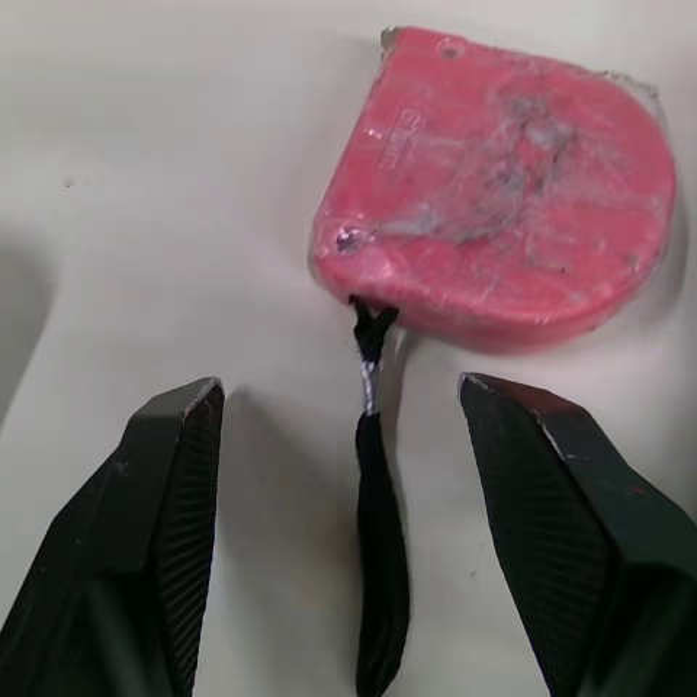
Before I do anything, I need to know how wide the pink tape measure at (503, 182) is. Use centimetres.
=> 5.8
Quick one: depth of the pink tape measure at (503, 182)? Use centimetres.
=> 10.1
